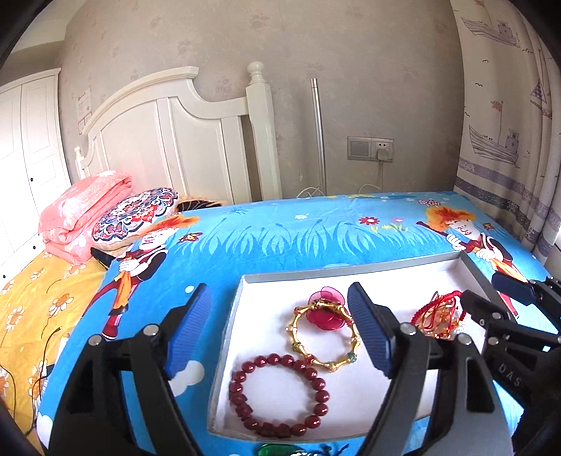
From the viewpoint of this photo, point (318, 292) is 21.4cm away.
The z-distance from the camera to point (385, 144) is 67.3cm.
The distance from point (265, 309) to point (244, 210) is 26.3cm.
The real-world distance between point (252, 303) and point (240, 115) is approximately 70.1cm.
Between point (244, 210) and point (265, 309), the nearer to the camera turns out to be point (265, 309).
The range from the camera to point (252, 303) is 22.6cm.
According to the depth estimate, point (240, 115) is 70.4cm from the camera.
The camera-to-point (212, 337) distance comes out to 19.8cm.
